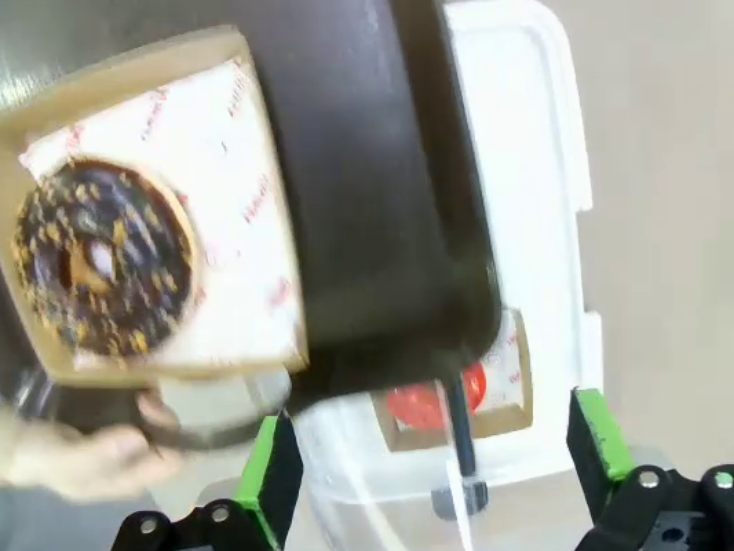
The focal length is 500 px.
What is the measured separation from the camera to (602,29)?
355 mm

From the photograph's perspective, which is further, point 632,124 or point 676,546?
point 632,124

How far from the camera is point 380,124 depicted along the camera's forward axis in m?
0.233

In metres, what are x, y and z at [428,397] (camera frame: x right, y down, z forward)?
(0.055, 0.109, 0.433)

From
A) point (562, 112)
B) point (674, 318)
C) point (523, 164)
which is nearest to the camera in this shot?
point (562, 112)

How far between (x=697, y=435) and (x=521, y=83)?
1.496 ft

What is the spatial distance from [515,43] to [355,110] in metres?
0.201

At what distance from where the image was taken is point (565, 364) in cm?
45.2

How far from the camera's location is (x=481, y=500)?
0.477 meters

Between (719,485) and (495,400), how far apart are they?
398 mm

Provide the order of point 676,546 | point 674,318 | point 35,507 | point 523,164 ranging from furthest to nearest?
point 35,507
point 674,318
point 523,164
point 676,546

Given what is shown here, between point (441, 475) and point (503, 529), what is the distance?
15.0 centimetres

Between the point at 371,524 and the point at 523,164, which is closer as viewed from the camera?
the point at 523,164

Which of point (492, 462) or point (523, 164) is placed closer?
point (523, 164)

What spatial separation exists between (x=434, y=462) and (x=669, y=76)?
0.432m

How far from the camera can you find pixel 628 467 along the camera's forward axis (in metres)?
0.096

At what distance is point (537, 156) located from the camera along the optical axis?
15.31 inches

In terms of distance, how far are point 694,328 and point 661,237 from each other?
11.5 centimetres

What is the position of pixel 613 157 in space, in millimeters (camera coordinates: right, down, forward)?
(214, -103, 391)

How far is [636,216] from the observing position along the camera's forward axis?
40.7 centimetres

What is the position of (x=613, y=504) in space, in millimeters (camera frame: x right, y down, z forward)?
(48, 45, 83)

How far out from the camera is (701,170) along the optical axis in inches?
15.27

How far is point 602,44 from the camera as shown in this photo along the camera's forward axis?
0.359 metres
